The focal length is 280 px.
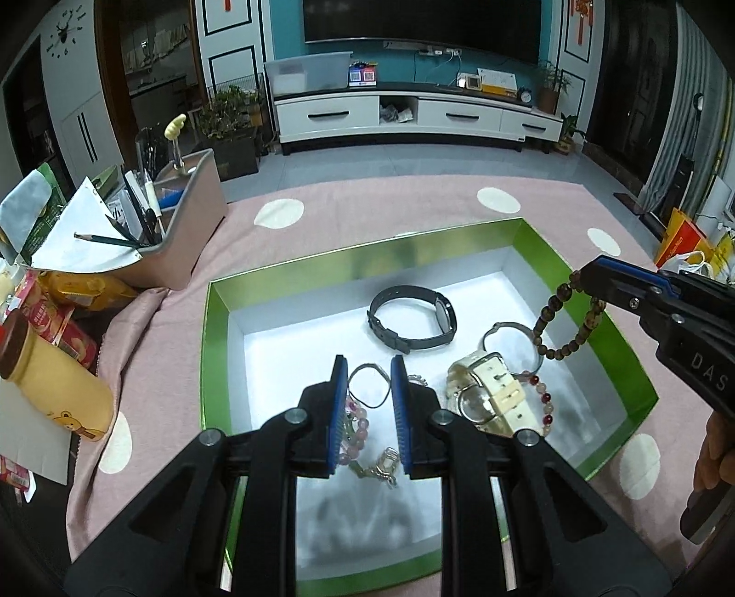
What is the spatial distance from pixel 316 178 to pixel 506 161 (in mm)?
1205

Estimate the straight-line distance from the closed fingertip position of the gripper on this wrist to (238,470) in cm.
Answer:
8.0

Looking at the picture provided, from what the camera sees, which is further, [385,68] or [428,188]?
[385,68]

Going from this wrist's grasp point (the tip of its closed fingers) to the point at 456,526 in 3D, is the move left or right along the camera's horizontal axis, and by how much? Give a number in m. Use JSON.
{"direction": "right", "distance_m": 0.018}

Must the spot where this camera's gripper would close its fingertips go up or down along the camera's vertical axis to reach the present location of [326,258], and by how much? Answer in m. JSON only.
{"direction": "up", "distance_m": 0.058}

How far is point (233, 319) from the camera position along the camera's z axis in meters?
0.212

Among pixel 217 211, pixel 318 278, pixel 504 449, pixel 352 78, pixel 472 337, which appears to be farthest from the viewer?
pixel 352 78

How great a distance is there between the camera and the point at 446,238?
220mm

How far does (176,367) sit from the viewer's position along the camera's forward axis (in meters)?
0.213

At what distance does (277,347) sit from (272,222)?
18.9cm

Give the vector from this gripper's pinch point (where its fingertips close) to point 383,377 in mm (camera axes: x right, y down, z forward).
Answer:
(13, 32, 80)

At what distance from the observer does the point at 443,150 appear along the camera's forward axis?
1.579 meters

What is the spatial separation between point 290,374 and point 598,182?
243.7 centimetres

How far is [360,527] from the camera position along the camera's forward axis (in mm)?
136

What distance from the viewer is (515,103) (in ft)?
4.601

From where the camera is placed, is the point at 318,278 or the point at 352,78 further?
the point at 352,78

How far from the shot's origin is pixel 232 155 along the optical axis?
51.38 inches

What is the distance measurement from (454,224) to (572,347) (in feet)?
0.759

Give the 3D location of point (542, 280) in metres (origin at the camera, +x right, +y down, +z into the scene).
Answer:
(0.160, -0.009, 0.222)

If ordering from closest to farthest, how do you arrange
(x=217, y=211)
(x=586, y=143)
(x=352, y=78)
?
(x=217, y=211) → (x=352, y=78) → (x=586, y=143)

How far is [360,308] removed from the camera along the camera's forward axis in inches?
9.88

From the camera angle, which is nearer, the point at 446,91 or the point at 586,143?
the point at 446,91

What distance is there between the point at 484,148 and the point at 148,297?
2034 millimetres

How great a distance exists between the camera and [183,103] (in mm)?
2323

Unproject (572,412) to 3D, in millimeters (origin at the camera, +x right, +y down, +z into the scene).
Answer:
(173, 102, 175)

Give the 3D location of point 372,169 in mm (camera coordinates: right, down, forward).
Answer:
(29, -640, 1389)

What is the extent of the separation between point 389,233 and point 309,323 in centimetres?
15.0
